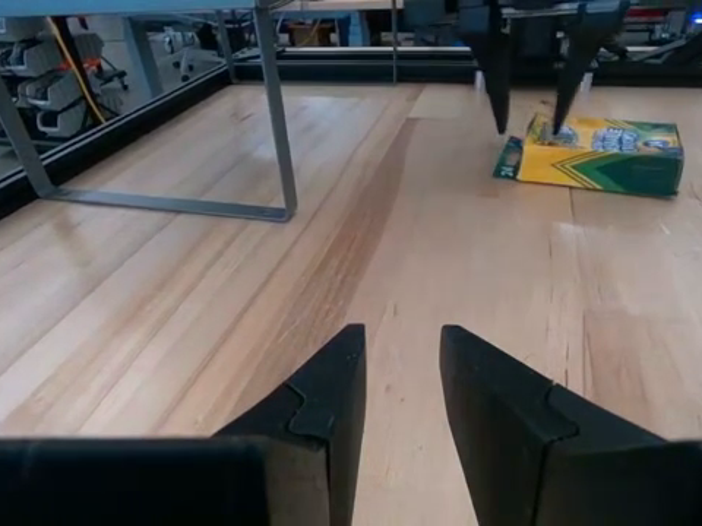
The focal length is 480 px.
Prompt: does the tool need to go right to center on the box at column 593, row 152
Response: yes

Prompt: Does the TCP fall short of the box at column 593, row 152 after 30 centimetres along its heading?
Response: no

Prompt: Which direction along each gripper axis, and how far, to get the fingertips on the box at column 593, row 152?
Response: right 14.0 centimetres, up 2.1 centimetres, forward 21.9 centimetres

